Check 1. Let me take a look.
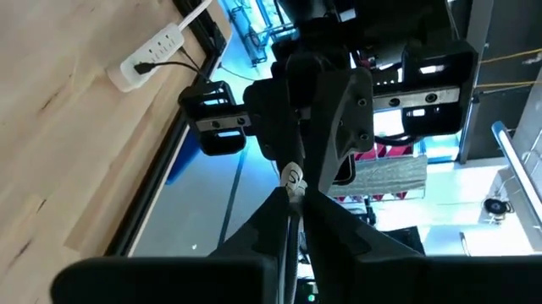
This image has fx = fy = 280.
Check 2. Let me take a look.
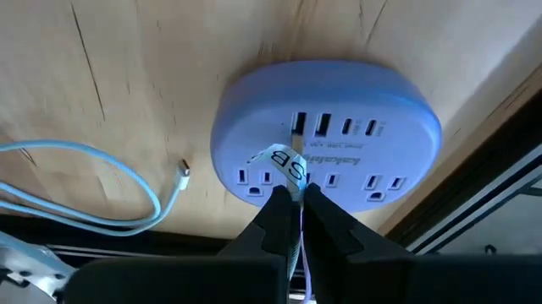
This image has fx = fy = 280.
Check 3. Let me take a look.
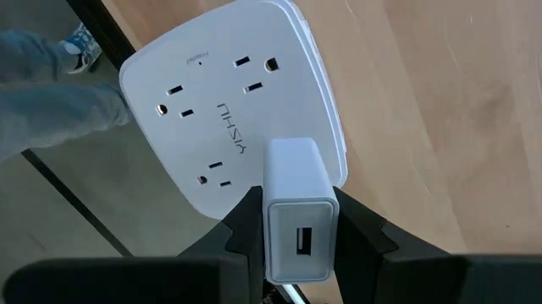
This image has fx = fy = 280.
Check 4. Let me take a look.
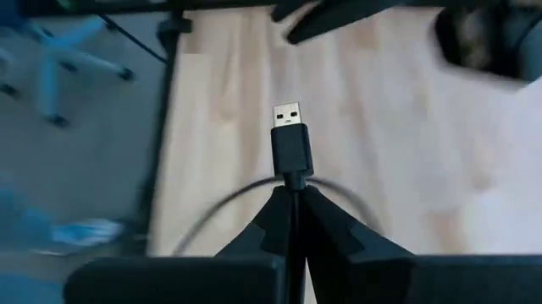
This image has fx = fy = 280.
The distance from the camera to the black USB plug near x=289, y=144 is 110 mm.
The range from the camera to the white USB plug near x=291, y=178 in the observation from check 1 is 110 mm.
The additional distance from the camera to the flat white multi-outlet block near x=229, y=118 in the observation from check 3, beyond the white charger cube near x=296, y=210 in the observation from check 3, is 62 mm.
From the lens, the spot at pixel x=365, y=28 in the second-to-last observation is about 149 mm away.
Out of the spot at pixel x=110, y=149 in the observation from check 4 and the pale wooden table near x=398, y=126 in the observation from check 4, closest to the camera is the pale wooden table near x=398, y=126 in the observation from check 4.
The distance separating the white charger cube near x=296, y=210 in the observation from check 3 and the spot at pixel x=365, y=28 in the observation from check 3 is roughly 117 mm.
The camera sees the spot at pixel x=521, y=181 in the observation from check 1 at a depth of 3246 mm.
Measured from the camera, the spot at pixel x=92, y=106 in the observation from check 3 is 772 mm away.
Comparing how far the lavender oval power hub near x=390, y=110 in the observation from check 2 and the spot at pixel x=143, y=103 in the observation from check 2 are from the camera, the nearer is the lavender oval power hub near x=390, y=110 in the observation from check 2.
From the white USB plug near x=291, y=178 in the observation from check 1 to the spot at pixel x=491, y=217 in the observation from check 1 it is 4764 mm.
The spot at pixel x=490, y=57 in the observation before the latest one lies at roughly 145 mm from the camera.
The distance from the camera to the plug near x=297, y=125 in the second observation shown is 113 mm.
